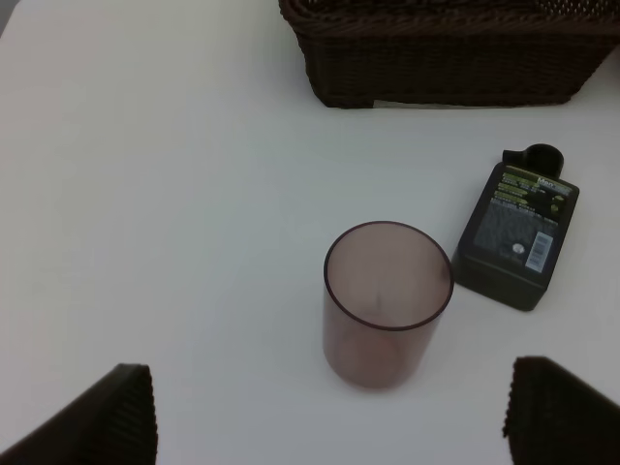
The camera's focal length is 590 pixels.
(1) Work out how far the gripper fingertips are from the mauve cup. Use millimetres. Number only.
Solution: 244
